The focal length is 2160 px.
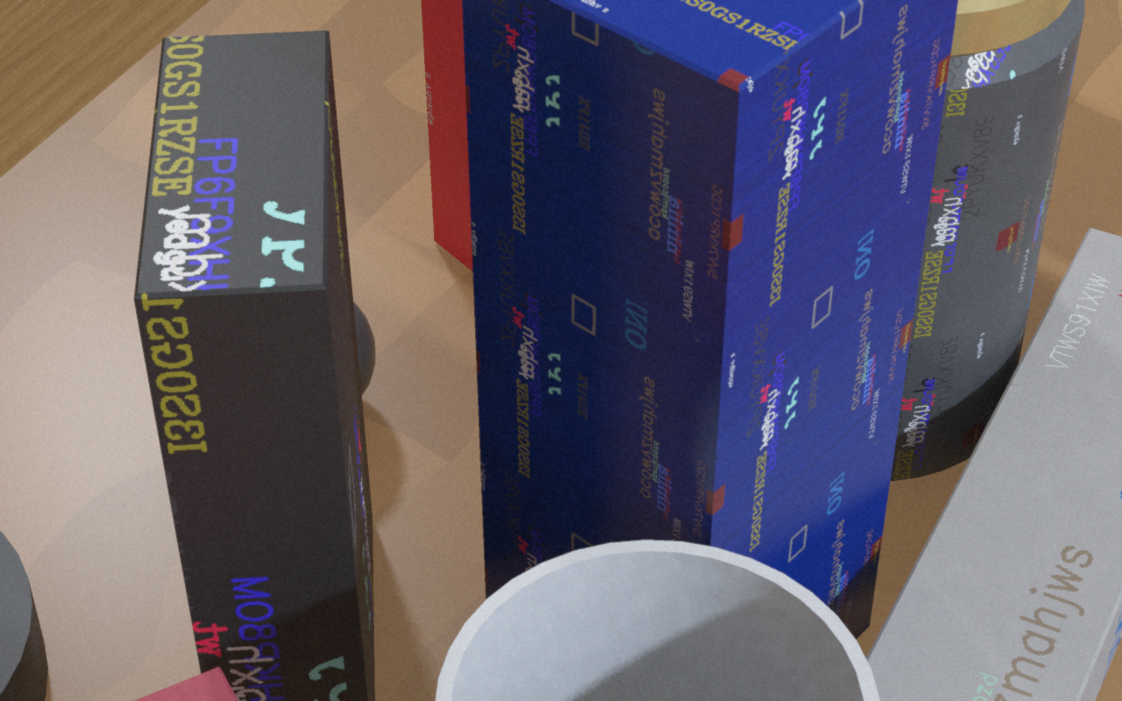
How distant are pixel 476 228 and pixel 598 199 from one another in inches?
1.59

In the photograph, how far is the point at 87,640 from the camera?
0.540 metres

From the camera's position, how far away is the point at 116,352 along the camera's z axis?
619mm

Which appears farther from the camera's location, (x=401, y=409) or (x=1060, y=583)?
(x=401, y=409)

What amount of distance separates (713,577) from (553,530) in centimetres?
5.3

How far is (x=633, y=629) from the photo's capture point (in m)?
0.455

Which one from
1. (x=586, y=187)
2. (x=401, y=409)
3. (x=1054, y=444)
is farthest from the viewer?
(x=401, y=409)

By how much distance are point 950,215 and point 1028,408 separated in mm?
63

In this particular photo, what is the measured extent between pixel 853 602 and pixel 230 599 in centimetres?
15.5

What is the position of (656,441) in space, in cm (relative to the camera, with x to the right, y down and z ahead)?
(1.9, 1.8, 43.7)

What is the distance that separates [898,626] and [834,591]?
0.074 ft

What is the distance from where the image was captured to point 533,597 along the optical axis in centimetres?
43.6

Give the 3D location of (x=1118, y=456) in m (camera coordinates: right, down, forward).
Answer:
(0.137, 0.026, 0.533)

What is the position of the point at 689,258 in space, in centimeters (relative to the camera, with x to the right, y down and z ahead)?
(2.4, -1.7, 40.0)

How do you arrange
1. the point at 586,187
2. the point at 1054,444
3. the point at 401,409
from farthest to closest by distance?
the point at 401,409
the point at 1054,444
the point at 586,187

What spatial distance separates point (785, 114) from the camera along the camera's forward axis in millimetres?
384

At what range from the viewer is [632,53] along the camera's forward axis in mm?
381

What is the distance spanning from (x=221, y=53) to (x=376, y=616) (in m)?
0.158

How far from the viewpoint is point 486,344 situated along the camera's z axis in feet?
1.513

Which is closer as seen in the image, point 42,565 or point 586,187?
point 586,187

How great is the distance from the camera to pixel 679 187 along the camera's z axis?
391 mm

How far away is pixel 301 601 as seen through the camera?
1.515 ft

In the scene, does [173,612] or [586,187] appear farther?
[173,612]
